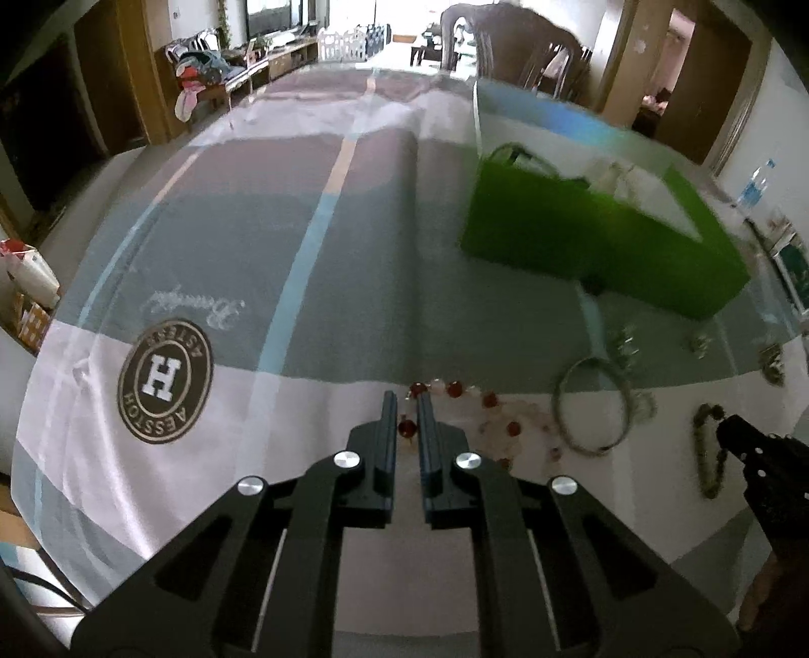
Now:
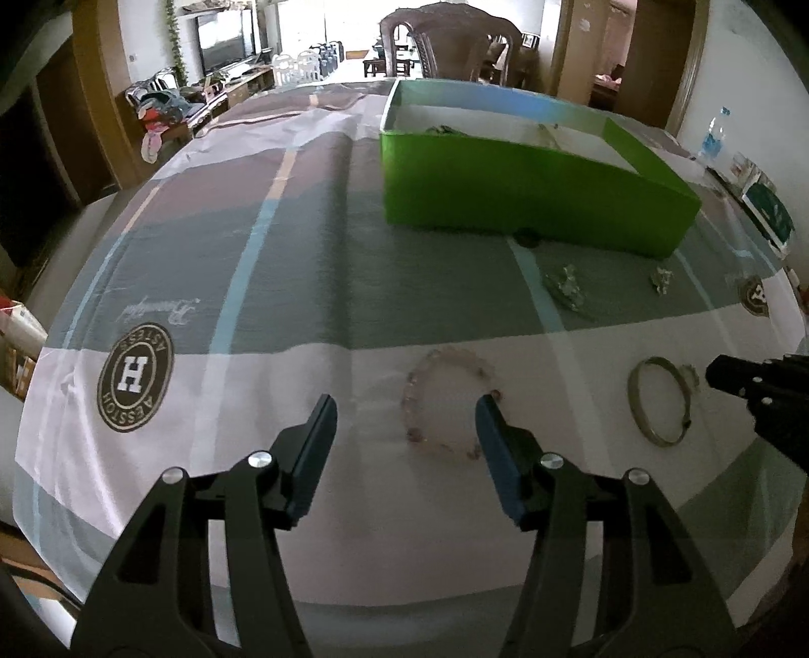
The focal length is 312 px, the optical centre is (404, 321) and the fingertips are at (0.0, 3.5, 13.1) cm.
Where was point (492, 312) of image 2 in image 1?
[559, 364]
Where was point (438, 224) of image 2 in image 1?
[512, 258]
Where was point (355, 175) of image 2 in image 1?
[423, 182]
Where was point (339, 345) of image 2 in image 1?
[405, 383]
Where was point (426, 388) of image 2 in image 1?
[495, 440]
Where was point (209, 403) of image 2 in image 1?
[255, 428]
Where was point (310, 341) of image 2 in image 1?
[375, 375]
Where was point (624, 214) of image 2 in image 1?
[684, 278]
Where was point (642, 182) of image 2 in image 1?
[702, 249]
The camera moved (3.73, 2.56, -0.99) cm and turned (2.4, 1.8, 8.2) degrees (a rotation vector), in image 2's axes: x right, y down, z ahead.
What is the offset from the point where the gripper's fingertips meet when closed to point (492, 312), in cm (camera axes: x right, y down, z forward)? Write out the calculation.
Match in image 1: (559, 364)
Lens distortion: too large to triangulate
Estimated depth ~ 18.2 cm
Right of the camera ~ 5.3 cm
Down from the camera ~ -0.5 cm
From the fingertips = (right, down, depth) - fingertips = (5.3, -0.5, 18.2) - (0.0, 3.5, 13.1) = (5.3, -4.0, 5.1) cm
Between the fingers? no
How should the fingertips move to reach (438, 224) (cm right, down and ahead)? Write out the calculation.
Match in image 1: (512, 258)
Lens distortion: too large to triangulate
Estimated depth ~ 21.7 cm
Right of the camera ~ 2.5 cm
Down from the camera ~ -7.0 cm
From the fingertips = (right, down, depth) - fingertips = (2.5, -7.0, 21.7) - (0.0, 3.5, 13.1) = (2.5, -10.5, 8.6) cm
Between the fingers? no
